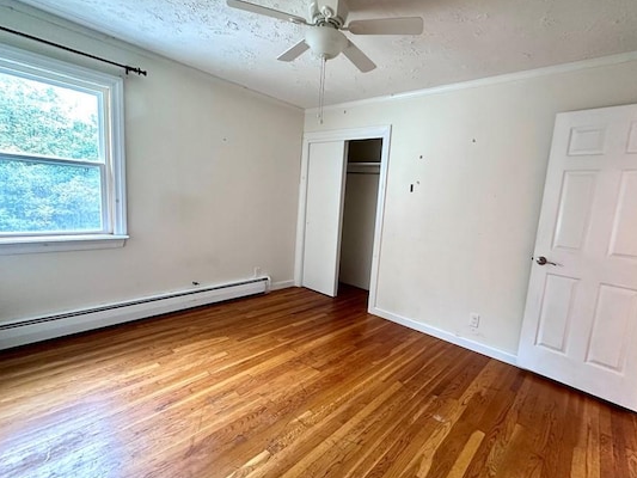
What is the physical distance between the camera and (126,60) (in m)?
2.71

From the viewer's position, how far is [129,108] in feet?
9.12

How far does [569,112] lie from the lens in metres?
2.04

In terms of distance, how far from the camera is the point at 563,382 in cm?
212

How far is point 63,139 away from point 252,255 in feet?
6.66

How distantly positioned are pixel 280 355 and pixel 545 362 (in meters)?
2.13

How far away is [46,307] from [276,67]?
9.08ft

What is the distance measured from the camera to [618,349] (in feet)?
6.12

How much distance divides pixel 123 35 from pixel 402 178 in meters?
2.69

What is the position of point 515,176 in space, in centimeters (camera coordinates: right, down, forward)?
(167, -53, 237)

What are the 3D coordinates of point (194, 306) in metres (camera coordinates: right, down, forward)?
(-1.34, 0.74, 3.41)

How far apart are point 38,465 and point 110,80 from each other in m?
2.65

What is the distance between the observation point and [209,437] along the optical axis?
65.0 inches

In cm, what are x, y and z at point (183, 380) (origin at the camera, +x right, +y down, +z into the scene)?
(-91, 98, 214)

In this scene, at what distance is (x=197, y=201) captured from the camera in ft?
10.8

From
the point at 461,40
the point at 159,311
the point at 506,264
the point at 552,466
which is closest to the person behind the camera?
the point at 552,466

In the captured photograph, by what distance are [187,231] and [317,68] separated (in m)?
2.07

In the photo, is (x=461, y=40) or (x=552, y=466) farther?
(x=461, y=40)

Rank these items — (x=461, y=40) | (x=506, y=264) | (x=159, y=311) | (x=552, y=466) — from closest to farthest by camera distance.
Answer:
1. (x=552, y=466)
2. (x=461, y=40)
3. (x=506, y=264)
4. (x=159, y=311)

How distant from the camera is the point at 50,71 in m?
2.40

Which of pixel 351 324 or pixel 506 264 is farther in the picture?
pixel 351 324

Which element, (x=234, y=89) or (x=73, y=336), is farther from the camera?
(x=234, y=89)

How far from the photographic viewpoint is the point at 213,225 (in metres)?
3.47
